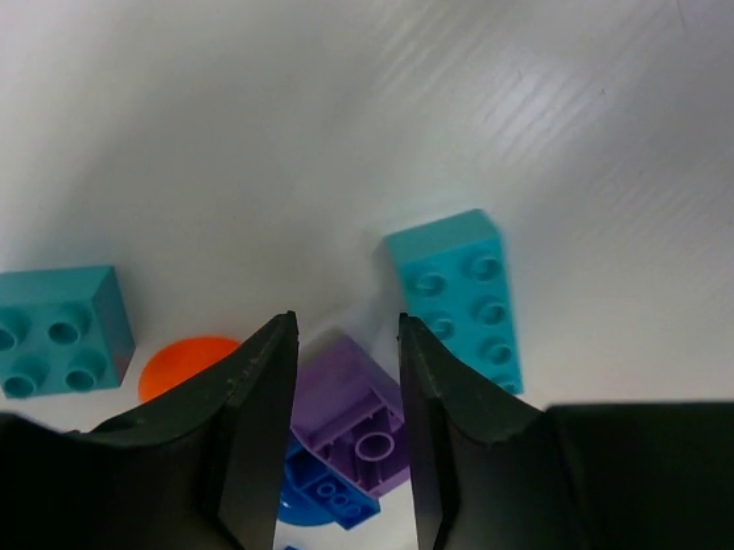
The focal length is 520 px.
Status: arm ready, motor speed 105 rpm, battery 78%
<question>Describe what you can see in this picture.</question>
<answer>Two dark gripper fingers reach over a pale surface with teal, purple and blue toy bricks and a rounded orange object on it.</answer>
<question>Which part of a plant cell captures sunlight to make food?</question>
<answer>The chloroplast</answer>
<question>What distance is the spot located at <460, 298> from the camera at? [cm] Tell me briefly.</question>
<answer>15.0 centimetres.</answer>
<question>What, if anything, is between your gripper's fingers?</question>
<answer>A purple toy brick</answer>
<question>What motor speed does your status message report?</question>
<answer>The motor speed is reported as 105 rpm.</answer>
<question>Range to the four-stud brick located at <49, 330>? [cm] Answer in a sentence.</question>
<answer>It's roughly 13.5 centimetres from the lens.</answer>
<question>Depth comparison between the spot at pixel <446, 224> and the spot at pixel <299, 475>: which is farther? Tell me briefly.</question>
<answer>The spot at pixel <299, 475>.</answer>
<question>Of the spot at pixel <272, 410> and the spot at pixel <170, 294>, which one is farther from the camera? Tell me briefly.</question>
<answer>The spot at pixel <170, 294>, I'd say.</answer>
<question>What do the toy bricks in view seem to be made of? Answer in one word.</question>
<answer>Plastic</answer>
